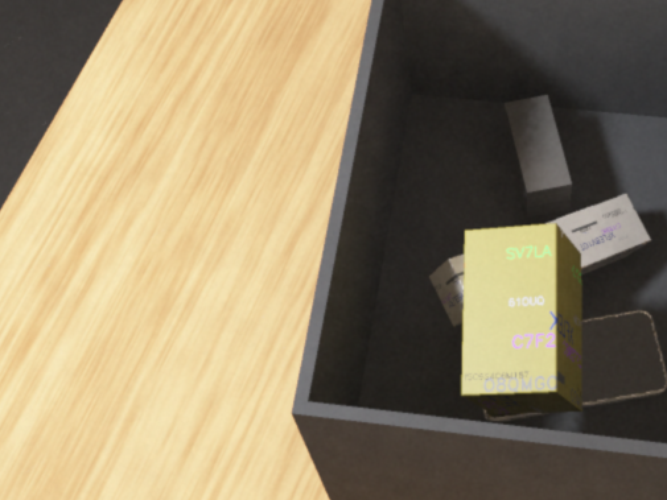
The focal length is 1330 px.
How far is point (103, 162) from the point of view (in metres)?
1.24

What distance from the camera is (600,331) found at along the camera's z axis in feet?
3.60

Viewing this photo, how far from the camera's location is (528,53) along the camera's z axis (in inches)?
44.84

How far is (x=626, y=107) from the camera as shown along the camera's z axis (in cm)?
118.7

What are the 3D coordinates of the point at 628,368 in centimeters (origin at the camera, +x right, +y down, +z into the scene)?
(24.3, 9.8, 108.2)

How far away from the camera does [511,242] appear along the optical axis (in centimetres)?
95.0

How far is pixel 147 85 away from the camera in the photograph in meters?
1.27

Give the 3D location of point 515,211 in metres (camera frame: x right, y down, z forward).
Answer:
(0.161, -0.034, 1.166)

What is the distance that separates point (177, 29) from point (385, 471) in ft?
1.75

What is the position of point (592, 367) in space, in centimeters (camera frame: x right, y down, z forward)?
(21.4, 9.7, 108.6)

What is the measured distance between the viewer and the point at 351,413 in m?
0.87

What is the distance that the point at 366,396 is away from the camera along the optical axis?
43.58 inches

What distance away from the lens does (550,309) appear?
92.4 centimetres
